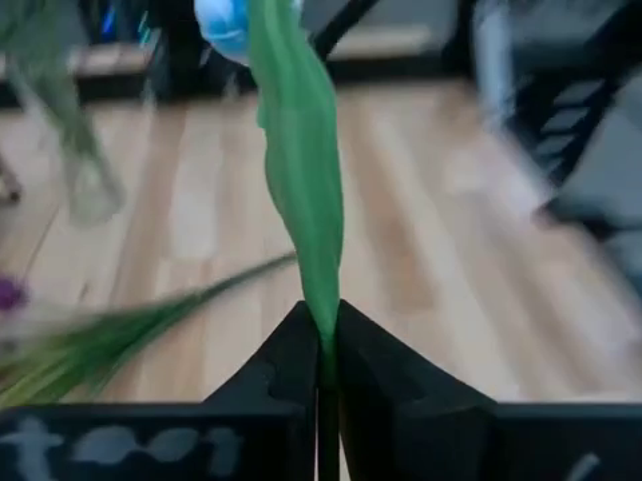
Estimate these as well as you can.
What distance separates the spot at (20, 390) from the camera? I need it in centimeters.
About 26 centimeters

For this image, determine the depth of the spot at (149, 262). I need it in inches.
About 14 inches

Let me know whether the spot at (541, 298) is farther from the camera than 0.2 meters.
Yes

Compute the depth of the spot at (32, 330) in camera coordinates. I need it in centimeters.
About 30 centimeters

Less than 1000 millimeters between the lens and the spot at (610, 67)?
Yes

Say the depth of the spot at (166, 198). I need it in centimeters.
About 42 centimeters

